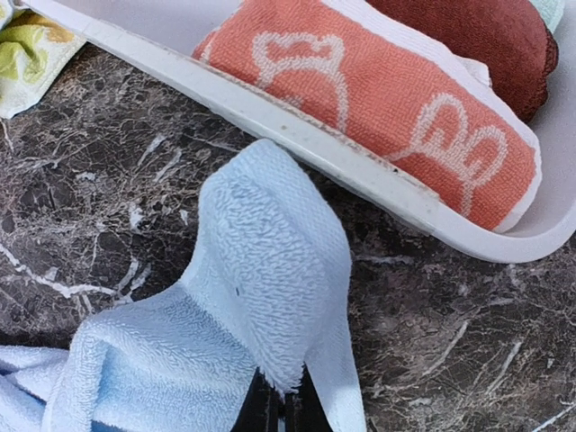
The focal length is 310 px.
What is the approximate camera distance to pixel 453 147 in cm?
9.3

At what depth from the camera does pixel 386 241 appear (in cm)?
16.2

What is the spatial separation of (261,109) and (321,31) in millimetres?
41

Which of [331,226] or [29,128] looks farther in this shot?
[29,128]

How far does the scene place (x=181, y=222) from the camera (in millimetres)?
164

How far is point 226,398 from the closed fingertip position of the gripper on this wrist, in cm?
2.3

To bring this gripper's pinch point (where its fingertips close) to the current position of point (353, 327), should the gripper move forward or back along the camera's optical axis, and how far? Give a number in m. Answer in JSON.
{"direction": "forward", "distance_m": 0.063}

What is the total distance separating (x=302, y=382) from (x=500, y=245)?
7.5 centimetres

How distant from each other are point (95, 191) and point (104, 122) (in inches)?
1.80

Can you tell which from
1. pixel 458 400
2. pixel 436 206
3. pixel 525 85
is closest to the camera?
pixel 436 206

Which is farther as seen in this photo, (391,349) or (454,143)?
(391,349)

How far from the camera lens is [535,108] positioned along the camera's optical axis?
0.415 feet

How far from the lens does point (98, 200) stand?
16.6cm

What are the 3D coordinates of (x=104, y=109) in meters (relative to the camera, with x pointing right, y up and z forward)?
(-0.116, 0.071, 0.174)

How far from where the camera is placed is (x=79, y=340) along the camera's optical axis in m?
0.09

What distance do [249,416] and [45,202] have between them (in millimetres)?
191

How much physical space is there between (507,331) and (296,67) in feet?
0.65

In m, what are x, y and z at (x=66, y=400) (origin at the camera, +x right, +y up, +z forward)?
(-0.088, -0.075, 0.090)

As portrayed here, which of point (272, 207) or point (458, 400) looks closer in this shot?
point (272, 207)

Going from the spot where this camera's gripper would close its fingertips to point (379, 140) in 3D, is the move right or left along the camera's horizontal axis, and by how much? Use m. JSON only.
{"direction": "right", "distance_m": 0.033}

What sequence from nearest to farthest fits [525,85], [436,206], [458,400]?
1. [436,206]
2. [525,85]
3. [458,400]

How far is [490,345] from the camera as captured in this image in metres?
0.15

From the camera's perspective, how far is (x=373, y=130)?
9.7 cm

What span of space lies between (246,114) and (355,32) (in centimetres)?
5.3

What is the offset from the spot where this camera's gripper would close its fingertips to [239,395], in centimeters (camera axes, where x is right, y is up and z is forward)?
(-1.4, -1.0, 0.1)

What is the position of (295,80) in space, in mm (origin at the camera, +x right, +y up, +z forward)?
(5, 44, 94)

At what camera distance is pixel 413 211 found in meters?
0.08
